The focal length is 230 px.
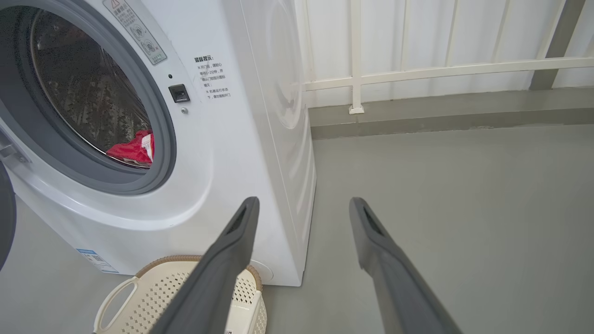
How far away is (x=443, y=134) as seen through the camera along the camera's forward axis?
1.059m

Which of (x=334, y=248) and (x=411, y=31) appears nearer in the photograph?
(x=334, y=248)

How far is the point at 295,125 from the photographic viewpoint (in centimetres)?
53.3

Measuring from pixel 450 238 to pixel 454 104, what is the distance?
84.5cm

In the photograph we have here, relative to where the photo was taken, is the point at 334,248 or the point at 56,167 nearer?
the point at 56,167

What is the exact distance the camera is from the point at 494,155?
2.840 ft

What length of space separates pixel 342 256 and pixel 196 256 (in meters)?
0.368

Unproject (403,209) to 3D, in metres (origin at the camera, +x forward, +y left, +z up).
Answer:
(0.721, -0.339, -0.076)

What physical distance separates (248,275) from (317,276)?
19.3 centimetres

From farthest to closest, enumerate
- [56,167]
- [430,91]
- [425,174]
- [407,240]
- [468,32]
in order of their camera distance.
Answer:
1. [430,91]
2. [468,32]
3. [425,174]
4. [407,240]
5. [56,167]

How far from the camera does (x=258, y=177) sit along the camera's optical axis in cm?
34.8

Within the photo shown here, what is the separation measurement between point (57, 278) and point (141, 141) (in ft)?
2.177

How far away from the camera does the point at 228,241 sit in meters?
0.081

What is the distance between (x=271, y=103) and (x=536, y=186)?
0.892 m

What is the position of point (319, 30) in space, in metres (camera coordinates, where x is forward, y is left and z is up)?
(1.111, -0.115, 0.767)

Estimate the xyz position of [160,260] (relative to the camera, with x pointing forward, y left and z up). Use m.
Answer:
(0.514, 0.309, -0.170)

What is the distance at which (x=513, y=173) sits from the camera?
767mm

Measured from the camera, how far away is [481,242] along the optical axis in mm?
583

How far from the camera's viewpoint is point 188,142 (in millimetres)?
351

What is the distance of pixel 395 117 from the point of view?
3.639ft

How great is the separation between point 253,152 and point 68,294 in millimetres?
804

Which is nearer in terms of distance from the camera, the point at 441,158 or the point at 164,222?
the point at 164,222

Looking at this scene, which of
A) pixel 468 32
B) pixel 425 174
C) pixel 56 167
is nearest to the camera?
pixel 56 167
